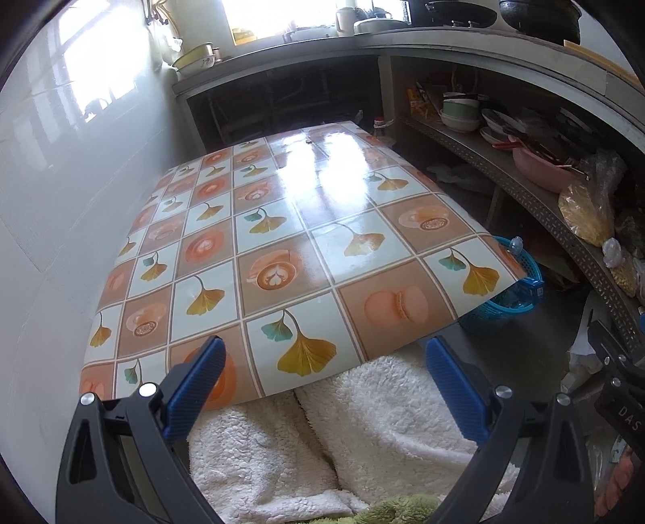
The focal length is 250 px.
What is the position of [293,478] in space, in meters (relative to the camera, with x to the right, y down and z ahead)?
(-0.027, 0.192, 0.170)

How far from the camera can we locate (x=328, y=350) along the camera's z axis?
0.211 m

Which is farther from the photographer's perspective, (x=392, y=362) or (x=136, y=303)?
(x=136, y=303)

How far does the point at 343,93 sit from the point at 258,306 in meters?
1.555

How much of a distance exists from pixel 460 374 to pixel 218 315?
0.778 ft

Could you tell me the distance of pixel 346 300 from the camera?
23.5 cm

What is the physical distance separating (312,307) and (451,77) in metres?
1.292

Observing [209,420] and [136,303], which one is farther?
[136,303]

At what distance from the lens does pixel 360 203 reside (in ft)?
1.095

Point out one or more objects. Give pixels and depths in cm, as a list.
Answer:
- table (290,242): 30.3 cm

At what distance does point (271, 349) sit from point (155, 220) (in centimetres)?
40.6

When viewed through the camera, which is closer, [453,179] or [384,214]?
[384,214]

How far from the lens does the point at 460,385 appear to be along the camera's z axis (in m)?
0.074

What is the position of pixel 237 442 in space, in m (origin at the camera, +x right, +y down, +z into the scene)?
(-0.075, 0.150, 0.171)

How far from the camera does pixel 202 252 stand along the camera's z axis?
324mm

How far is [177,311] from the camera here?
0.853 feet

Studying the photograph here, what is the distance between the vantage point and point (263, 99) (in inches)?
49.11

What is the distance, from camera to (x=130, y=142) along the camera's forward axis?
0.493 meters
